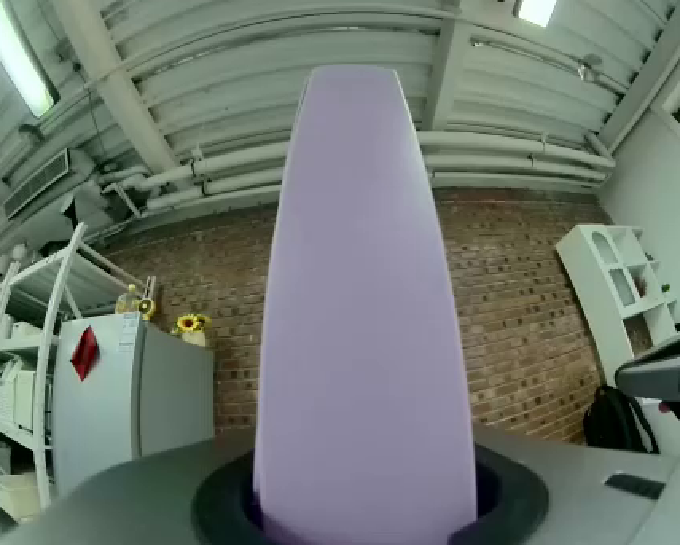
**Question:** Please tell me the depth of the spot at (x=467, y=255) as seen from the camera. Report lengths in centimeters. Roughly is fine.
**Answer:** 143cm

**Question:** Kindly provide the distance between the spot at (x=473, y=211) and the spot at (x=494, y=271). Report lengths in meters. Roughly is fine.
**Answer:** 0.53m

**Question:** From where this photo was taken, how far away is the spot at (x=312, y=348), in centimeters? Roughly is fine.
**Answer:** 7cm

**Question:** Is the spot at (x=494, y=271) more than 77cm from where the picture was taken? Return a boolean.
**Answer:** true

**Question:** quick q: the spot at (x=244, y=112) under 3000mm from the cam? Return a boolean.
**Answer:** true

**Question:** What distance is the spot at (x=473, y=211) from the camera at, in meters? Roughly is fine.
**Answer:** 1.62m

